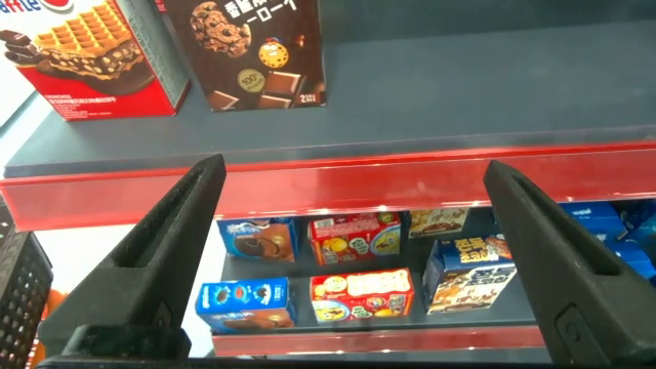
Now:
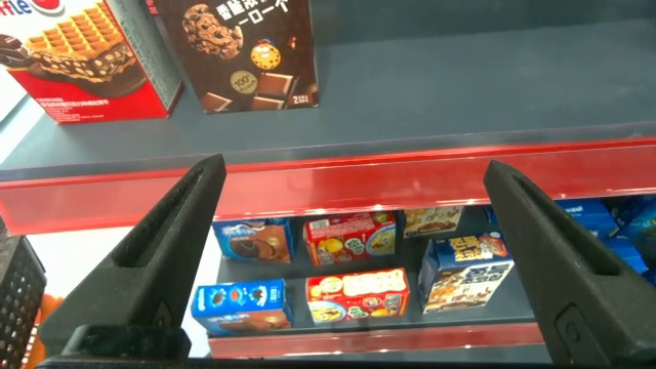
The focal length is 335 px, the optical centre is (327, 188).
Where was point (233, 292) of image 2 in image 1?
[237, 290]
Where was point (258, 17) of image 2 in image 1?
[267, 15]
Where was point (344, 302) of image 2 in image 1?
[348, 302]
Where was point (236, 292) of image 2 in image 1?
[240, 290]
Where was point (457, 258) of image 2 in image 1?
[463, 260]
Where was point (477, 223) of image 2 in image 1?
[483, 225]
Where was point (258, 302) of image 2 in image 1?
[262, 301]
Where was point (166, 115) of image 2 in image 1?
[173, 113]
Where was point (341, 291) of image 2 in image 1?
[345, 291]
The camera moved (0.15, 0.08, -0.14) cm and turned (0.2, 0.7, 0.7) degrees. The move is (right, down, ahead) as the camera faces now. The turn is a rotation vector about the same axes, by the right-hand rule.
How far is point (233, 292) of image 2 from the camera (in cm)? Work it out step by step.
Match in image 1: (237, 290)
Lens distortion: small
With the camera's turn undone = (237, 290) rotated by (-0.2, -0.7, -0.7) degrees = (234, 293)
Disparity in x = 234 - 233 = 1 px, too small to triangulate
Depth by eye: about 46.6 cm
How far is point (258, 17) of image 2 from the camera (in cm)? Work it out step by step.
Match in image 1: (267, 15)
Lens distortion: small
With the camera's turn undone = (267, 15) rotated by (-0.2, -0.7, -0.7) degrees = (261, 17)
Disparity in x = 261 - 258 = 3 px, too small to triangulate
Depth by eye: about 19.4 cm
